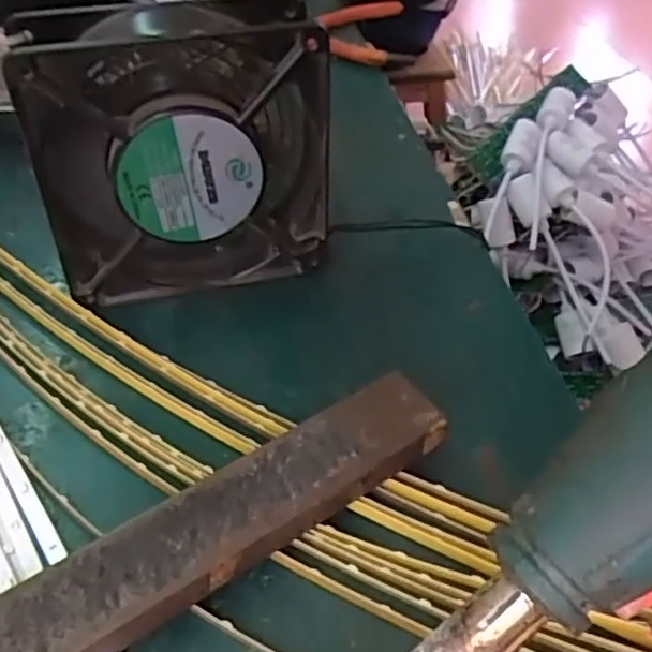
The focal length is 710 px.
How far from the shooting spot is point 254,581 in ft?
0.761

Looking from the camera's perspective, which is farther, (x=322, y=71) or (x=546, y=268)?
(x=546, y=268)

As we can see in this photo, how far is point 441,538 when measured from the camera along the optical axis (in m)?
0.238

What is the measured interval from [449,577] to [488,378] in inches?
4.03

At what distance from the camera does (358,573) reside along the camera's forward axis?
0.751 feet

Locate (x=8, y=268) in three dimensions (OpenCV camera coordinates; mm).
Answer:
(-149, -27, 335)

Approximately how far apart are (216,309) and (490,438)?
13.5 centimetres

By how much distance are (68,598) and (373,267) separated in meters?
0.207

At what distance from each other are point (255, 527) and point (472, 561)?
2.84 inches

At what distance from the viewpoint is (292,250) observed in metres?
0.336

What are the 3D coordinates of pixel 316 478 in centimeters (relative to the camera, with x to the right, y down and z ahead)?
(-0.3, 5.0, 23.4)

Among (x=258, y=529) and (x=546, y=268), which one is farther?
(x=546, y=268)

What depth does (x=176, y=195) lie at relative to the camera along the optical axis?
0.298m

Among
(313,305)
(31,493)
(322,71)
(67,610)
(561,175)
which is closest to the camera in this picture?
(67,610)

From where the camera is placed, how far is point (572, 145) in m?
0.682

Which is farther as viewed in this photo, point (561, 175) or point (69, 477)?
point (561, 175)

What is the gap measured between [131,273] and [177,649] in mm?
173

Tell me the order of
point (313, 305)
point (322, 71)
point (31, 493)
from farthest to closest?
point (313, 305) → point (322, 71) → point (31, 493)

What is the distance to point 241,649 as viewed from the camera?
8.42 inches

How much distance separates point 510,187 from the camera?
0.664m

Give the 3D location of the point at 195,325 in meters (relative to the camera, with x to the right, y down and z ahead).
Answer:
(-0.058, 0.000, 0.319)

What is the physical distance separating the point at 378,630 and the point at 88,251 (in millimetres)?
198

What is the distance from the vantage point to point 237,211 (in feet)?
1.023
